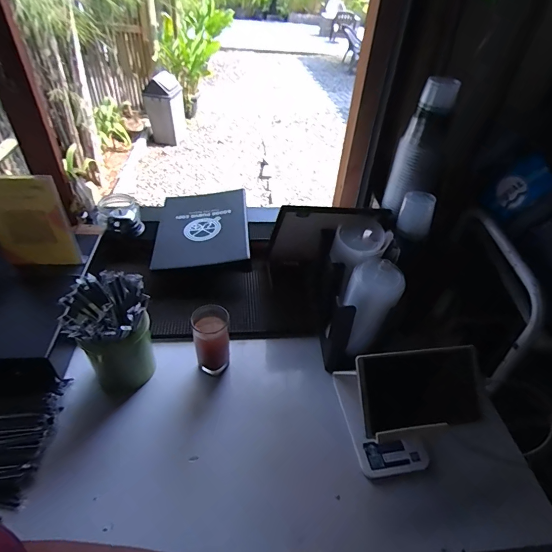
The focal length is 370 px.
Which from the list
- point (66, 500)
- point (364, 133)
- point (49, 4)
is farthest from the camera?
point (49, 4)

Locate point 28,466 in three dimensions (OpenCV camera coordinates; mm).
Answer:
(-377, 291, 560)

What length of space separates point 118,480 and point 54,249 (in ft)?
1.55

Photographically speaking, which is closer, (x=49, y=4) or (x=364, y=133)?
(x=364, y=133)

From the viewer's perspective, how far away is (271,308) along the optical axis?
0.86 meters

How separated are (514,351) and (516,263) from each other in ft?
0.53

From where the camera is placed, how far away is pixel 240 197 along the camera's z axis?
1028mm

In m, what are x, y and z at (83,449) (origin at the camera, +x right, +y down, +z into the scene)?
(-0.315, 0.284, 0.601)

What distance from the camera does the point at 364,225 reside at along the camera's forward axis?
717 millimetres

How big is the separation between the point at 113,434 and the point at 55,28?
7.953 ft

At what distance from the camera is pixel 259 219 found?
107.2cm

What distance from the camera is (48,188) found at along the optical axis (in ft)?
2.23

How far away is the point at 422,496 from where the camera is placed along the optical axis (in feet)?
1.93

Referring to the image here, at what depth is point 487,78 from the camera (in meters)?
0.67

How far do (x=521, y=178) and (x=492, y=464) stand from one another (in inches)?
19.55

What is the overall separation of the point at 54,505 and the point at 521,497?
0.69 meters

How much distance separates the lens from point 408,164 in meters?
0.72

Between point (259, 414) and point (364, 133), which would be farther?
point (364, 133)

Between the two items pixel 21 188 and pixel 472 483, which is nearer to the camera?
pixel 472 483

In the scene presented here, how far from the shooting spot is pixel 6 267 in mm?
744

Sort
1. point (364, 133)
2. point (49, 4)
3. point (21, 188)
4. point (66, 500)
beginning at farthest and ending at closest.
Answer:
point (49, 4) → point (364, 133) → point (21, 188) → point (66, 500)

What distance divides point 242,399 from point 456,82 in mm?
681

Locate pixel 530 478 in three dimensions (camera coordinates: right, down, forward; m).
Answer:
(0.391, 0.311, 0.565)
